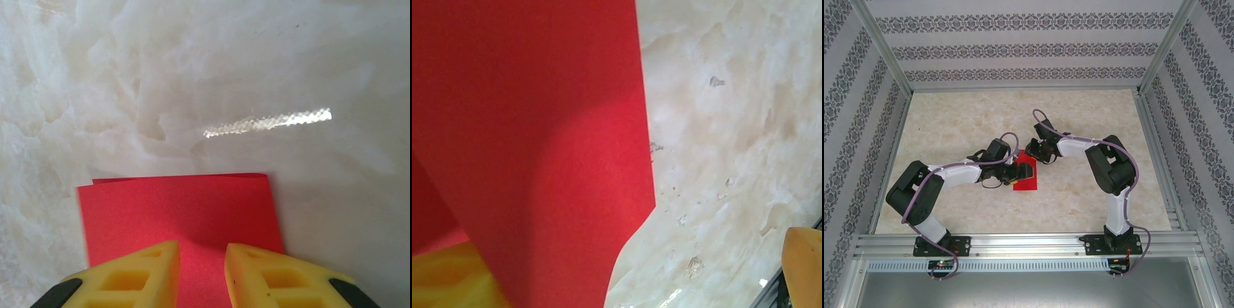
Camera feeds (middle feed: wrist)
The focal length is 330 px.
Operator: What is the distance between the camera and the sheet at (518, 101) in metres? Answer in a sentence.
Robot: It's 0.102 m away.
Operator: What's the lateral misalignment of the sheet at (518, 101) relative to the jaws in metres? Tell me briefly.
Robot: Roughly 0.046 m left.
Operator: Vertically, in the gripper's view, how far is the sheet at (518, 101) from the jaws' center line in metres? Tell me briefly.
Robot: Looks like 0.033 m up.
